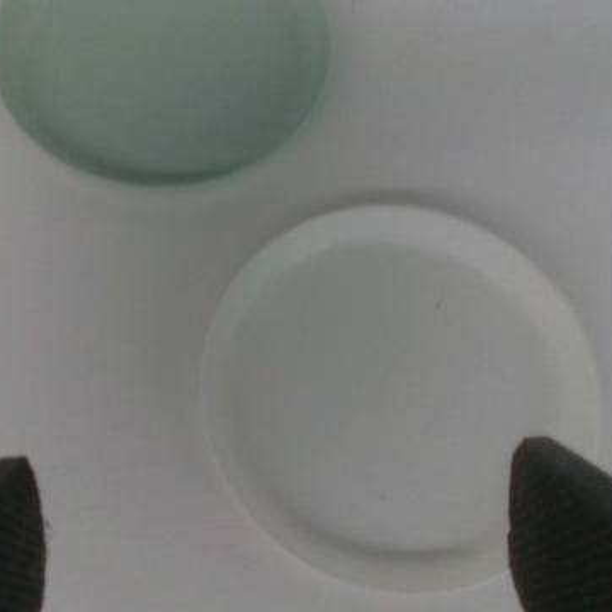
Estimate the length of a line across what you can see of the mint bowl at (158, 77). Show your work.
Physical size ≈ 17.8 cm
Opposite edges: (0, 92), (318, 92)
Apparent size = 318 - 0 = 318 px
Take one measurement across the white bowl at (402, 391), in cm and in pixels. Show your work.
Physical size ≈ 19.6 cm
Opposite edges: (280, 544), (507, 245)
Apparent size = sqrt((507 - 280)^2 + (544 - 245)^2) = 375 px
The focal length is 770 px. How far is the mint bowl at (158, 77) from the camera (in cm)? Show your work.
Depth = focal length * physical size / apparent size = 770 * 17.8 / 318 = 43.1 cm
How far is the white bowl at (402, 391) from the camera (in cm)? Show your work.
Depth = focal length * physical size / apparent size = 770 * 19.6 / 375 = 40.2 cm
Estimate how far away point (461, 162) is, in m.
0.43
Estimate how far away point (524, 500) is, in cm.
11.3
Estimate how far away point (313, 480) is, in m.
0.37
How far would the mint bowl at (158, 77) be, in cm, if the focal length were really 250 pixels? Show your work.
Depth = focal length * physical size / apparent size = 250 * 17.8 / 318 = 14.0 cm
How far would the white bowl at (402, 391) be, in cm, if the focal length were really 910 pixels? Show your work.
Depth = focal length * physical size / apparent size = 910 * 19.6 / 375 = 47.6 cm
